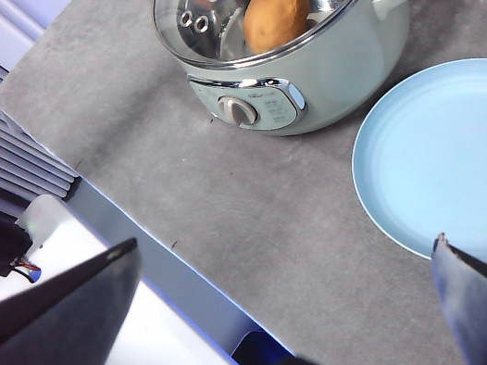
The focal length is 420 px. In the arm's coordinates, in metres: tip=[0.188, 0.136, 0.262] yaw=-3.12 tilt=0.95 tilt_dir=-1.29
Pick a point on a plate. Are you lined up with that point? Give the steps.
Plate: pixel (471, 156)
Spot straight below the gripper: (386, 353)
Gap right in the image ≈ 0.095 m
Gap up in the image ≈ 0.160 m
Image right, in the arm's axes = (cos(yaw), sin(yaw)) = (cos(-3.12), sin(-3.12)) = (-1.000, -0.022)
Image up, in the arm's axes = (-sin(yaw), cos(yaw)) = (0.022, -1.000)
Move = gap right · image right + gap up · image up = 0.095 · (-1.000, -0.022) + 0.160 · (0.022, -1.000) = (-0.091, -0.162) m
Target = tip + move = (0.188, 0.136) + (-0.091, -0.162) = (0.097, -0.026) m
Length of the move = √((-0.091)² + (-0.162)²) = 0.186 m
Lined up (within 0.02 m)? 0.186 ≥ 0.02, so no
